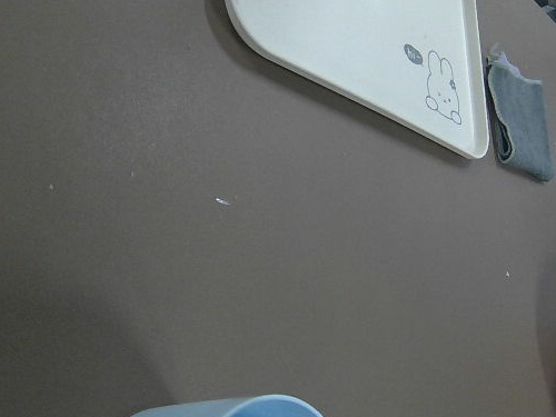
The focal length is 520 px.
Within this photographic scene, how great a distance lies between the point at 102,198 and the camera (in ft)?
0.778

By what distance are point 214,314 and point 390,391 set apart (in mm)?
152

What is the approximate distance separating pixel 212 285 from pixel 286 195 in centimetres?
7.8

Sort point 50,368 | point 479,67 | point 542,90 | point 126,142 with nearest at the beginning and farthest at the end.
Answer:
1. point 50,368
2. point 126,142
3. point 479,67
4. point 542,90

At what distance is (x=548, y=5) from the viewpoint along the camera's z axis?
88.8 centimetres

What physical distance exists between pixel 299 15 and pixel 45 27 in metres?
0.175

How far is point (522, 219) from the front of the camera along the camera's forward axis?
540 mm

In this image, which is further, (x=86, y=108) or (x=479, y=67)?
(x=479, y=67)

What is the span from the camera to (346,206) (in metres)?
0.350

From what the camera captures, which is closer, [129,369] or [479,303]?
[129,369]

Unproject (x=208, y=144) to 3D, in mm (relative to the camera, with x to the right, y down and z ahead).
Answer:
(-38, -35, 283)

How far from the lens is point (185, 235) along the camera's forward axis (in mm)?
262

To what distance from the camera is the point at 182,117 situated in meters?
0.276

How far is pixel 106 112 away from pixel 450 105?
0.336 metres

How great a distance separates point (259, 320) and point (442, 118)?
0.276 metres

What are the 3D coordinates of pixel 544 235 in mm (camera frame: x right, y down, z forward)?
(301, 30, 571)

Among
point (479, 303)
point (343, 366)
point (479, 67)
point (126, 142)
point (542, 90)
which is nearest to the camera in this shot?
point (126, 142)

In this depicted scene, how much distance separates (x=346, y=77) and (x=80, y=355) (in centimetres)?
25.9

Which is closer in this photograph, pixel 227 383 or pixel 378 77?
pixel 227 383

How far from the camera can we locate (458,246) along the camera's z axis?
1.444 ft

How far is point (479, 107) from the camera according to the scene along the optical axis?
50.5 centimetres

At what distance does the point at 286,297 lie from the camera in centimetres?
29.8

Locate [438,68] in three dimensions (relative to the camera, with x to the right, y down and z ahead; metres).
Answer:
(0.148, -0.129, 0.474)
